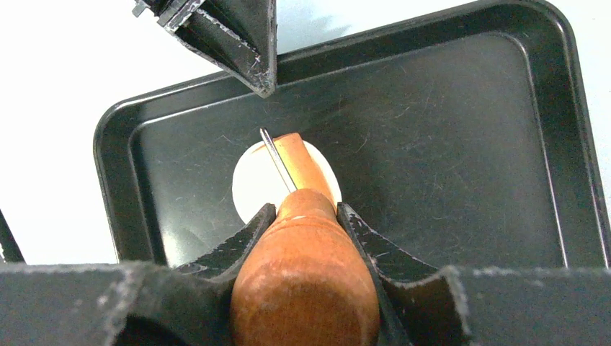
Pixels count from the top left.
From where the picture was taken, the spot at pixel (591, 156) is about 18 cm away.
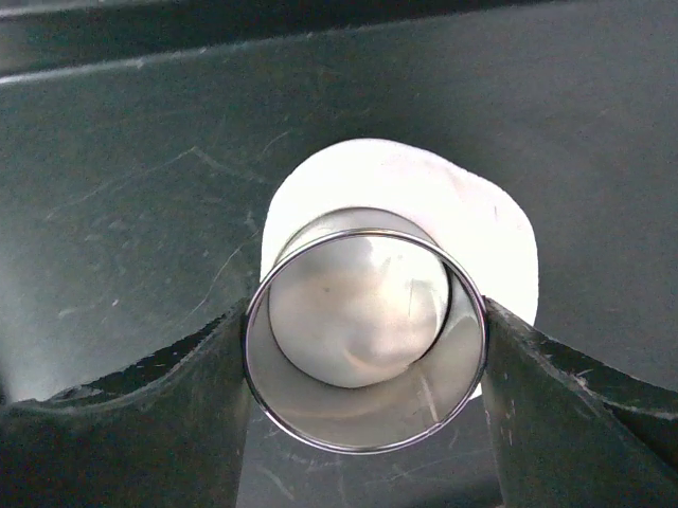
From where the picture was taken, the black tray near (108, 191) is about 14 cm away.
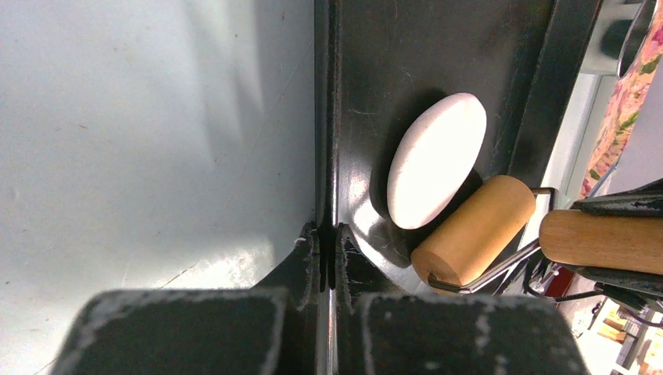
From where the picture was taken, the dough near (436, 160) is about 18 cm away.
